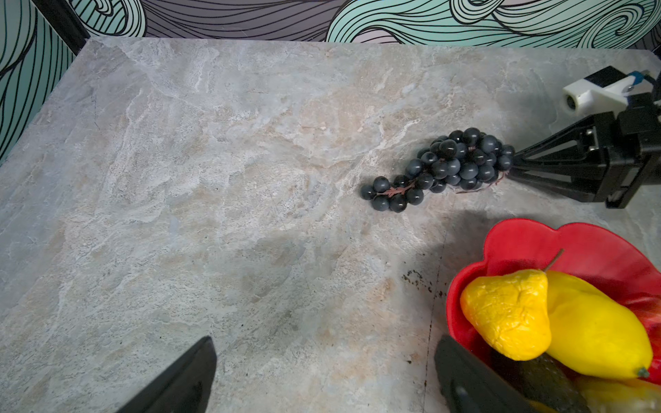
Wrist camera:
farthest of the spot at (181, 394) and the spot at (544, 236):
The spot at (544, 236)
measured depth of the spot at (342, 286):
23.5 centimetres
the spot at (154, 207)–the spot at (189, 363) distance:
24.6 centimetres
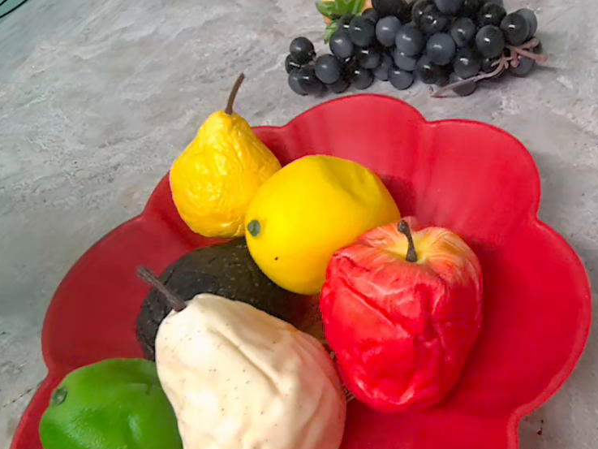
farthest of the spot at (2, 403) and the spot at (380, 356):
The spot at (2, 403)
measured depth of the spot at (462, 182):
27.5 centimetres
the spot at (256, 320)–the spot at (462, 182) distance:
12.5 centimetres
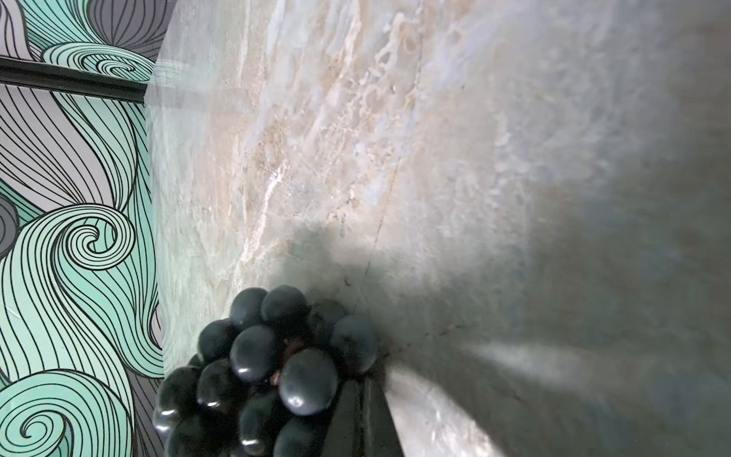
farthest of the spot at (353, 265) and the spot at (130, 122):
The spot at (130, 122)
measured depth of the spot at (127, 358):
59.2 centimetres
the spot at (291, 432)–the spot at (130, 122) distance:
70.5 centimetres
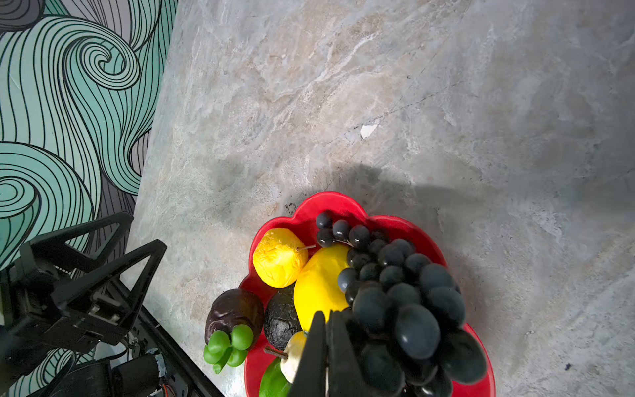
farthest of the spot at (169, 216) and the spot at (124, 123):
The spot at (124, 123)
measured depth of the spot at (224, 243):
37.0 centimetres
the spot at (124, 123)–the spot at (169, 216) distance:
27.5 centimetres
